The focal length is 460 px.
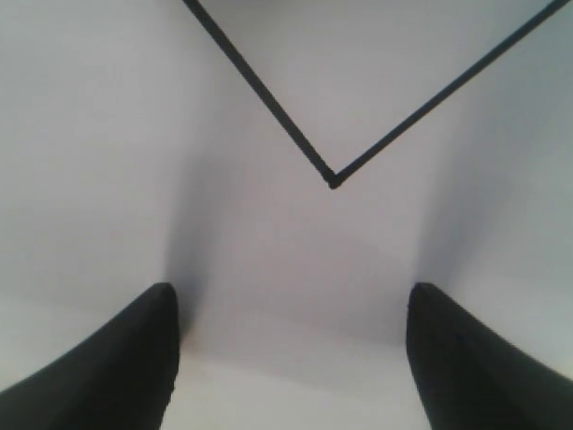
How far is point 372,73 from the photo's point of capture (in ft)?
0.403

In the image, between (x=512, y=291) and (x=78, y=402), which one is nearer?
(x=78, y=402)

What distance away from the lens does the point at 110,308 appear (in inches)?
5.32

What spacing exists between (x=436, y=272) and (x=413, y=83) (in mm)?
52

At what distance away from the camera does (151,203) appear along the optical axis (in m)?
0.130

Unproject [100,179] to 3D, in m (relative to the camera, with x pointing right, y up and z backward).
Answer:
(-0.052, 0.010, -0.130)

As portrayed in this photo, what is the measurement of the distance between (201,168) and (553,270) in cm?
10.1

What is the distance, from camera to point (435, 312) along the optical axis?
0.101 meters

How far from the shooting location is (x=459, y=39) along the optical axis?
0.121 meters

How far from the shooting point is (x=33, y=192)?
0.431ft

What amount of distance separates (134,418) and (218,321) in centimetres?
4.4

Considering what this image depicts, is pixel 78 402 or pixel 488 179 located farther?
pixel 488 179

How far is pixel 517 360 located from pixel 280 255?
6.5 cm

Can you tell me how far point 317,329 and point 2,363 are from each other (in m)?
0.093

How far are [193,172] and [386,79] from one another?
5.9 cm

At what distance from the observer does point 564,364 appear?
0.131 metres

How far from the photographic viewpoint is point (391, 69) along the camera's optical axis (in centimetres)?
12.2

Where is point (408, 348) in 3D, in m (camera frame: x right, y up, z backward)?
(0.031, -0.034, -0.121)

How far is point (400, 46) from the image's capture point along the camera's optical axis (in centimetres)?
12.2

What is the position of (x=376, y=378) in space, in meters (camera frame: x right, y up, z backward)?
(0.026, -0.046, -0.134)

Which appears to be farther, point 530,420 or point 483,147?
point 483,147
